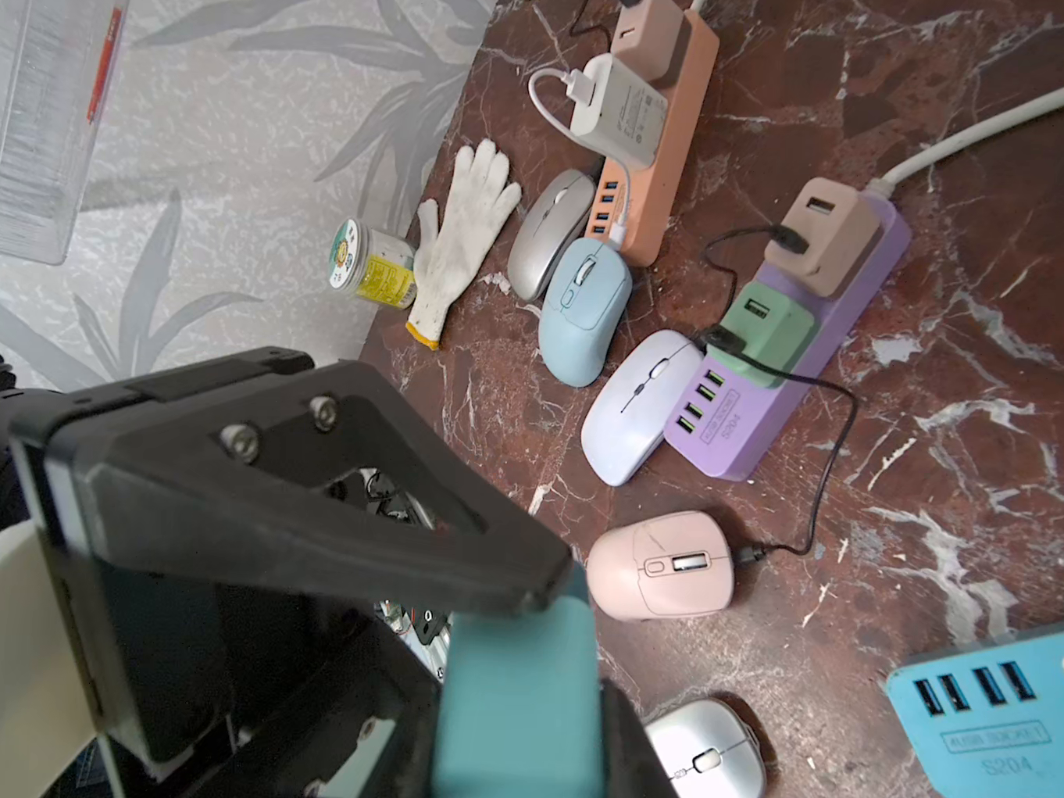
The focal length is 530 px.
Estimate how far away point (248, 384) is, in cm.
11.7
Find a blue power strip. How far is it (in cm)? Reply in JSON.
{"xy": [981, 756], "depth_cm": 21.1}
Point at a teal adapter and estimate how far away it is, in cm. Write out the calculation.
Pixel: (514, 747)
Endpoints: (434, 721), (601, 721)
Apparent span = 601 - 434 = 167 px
True span ≈ 2.5 cm
Distance = focal length × true span / apparent span = 530 × 2.5 / 167 = 7.9 cm
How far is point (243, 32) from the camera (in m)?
0.55
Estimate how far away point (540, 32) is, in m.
0.53
